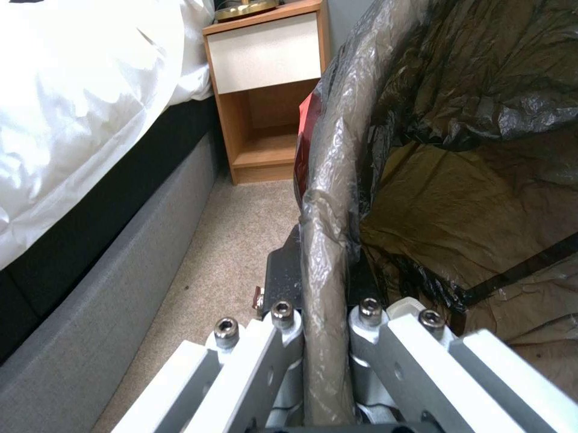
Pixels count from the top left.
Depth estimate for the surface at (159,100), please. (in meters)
0.685 m
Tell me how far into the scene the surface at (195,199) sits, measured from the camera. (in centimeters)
92.8 cm
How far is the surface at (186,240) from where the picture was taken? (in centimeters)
85.2 cm
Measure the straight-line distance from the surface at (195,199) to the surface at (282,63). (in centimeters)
42.7 cm
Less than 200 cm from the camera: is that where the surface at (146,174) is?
yes
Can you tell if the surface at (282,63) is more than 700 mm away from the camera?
yes
